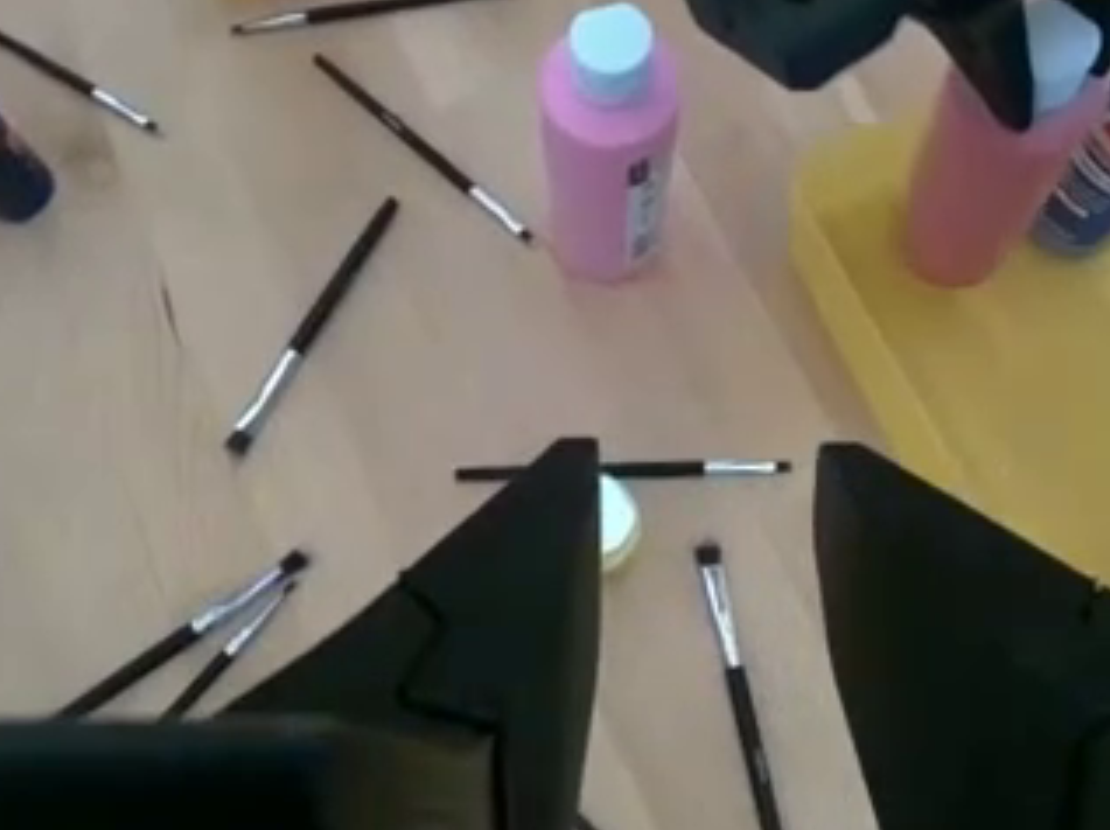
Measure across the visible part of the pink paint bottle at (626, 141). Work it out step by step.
True size ≈ 4.5 cm
Edge pixels: (544, 141), (674, 141)
Size in the image = 674 - 544 = 130 px
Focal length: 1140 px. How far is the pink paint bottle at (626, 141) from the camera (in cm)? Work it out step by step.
Distance = focal length · true size / size in the image = 1140 · 4.5 / 130 = 39.5 cm
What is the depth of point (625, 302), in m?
0.507
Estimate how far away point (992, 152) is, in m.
0.360
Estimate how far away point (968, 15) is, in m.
0.296
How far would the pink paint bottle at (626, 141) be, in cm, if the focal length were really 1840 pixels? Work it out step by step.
Distance = focal length · true size / size in the image = 1840 · 4.5 / 130 = 63.7 cm
